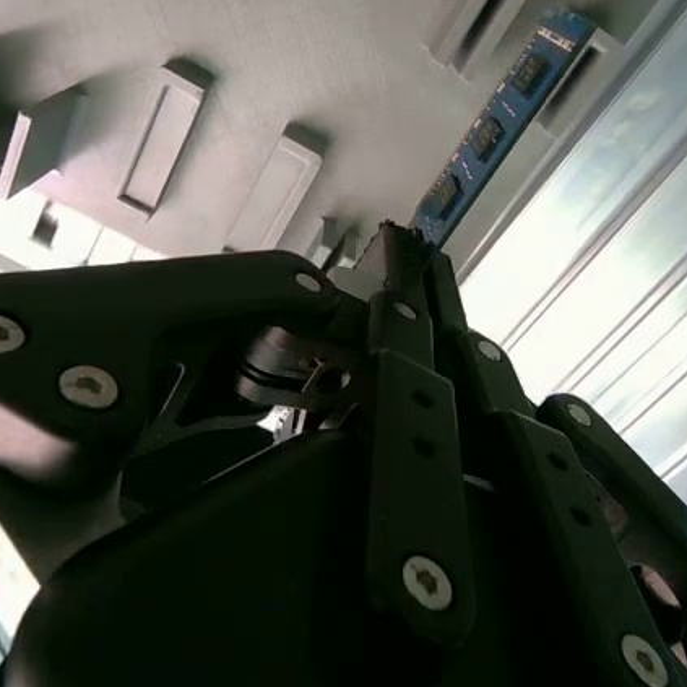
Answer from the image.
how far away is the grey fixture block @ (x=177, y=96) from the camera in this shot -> It's about 22.7 cm away.
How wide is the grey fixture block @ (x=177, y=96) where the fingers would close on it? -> It's about 1.6 cm across.
